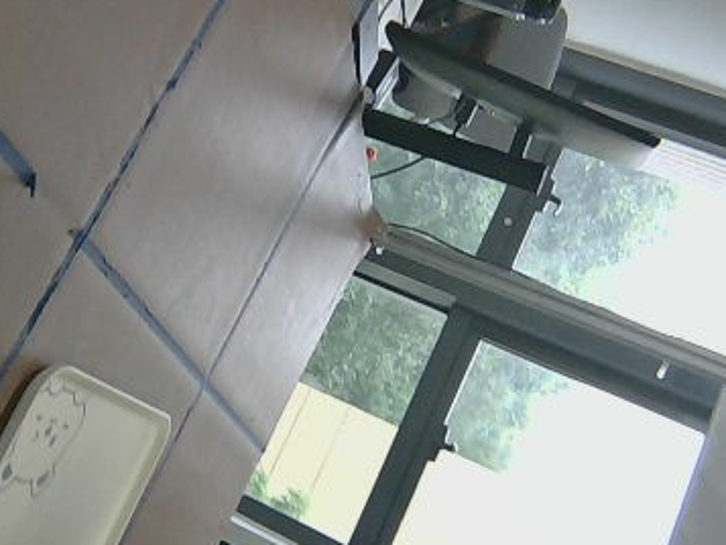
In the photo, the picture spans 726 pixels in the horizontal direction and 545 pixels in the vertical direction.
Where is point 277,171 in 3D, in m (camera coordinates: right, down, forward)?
(-0.090, -0.106, 0.995)

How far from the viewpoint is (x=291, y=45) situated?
898 mm

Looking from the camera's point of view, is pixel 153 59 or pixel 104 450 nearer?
pixel 153 59

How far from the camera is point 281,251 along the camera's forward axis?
1115 mm

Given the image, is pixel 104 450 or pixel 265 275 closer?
pixel 104 450

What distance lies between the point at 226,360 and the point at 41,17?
0.601m

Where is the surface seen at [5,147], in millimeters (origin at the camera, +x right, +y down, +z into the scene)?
(-209, -73, 538)

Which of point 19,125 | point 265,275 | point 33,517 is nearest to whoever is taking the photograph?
point 19,125

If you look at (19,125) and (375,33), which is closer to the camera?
(19,125)

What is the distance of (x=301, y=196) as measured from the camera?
110.4 centimetres

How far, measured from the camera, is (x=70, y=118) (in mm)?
591

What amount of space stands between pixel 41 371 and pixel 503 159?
75.7cm

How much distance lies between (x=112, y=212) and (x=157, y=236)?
0.093 m

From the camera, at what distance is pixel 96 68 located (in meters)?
0.597

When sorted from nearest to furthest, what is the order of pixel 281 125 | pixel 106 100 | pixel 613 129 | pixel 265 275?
pixel 106 100
pixel 281 125
pixel 613 129
pixel 265 275

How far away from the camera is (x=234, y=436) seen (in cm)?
123.1

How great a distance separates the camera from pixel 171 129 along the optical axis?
731 millimetres

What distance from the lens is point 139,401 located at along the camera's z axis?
848 mm

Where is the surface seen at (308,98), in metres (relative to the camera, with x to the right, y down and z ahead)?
(-0.058, -0.183, 0.998)

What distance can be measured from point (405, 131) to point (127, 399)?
62.0 cm

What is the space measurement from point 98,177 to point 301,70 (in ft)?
1.141

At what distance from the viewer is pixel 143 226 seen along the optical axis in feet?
2.447

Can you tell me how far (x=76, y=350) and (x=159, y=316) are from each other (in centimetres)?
13.2
